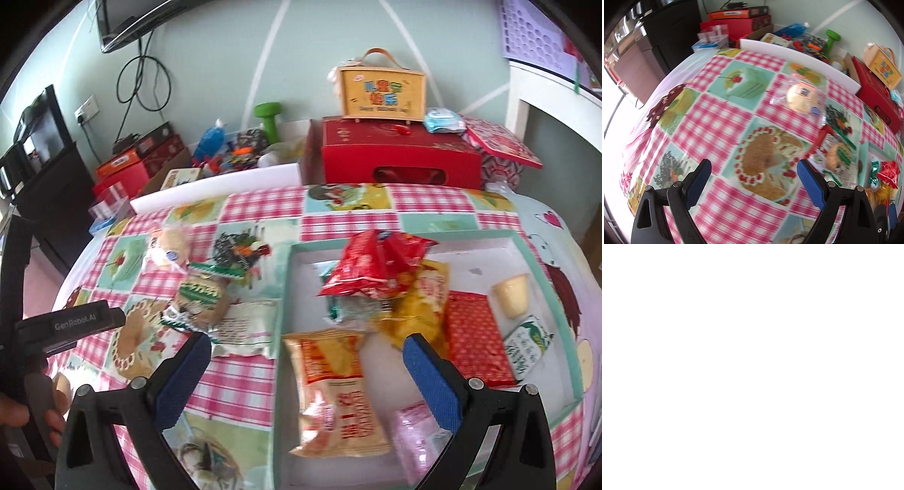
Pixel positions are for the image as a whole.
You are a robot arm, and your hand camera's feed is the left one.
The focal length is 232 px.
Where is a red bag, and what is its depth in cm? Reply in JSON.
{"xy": [376, 263], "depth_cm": 14.2}
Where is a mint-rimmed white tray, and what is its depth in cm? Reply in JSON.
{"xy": [479, 267], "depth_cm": 21.4}
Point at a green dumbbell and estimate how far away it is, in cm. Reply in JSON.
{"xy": [269, 122], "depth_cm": 52.7}
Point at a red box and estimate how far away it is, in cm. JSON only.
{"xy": [398, 154], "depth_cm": 36.7}
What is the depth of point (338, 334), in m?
0.17
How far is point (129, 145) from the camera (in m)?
0.46
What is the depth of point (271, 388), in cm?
18.1
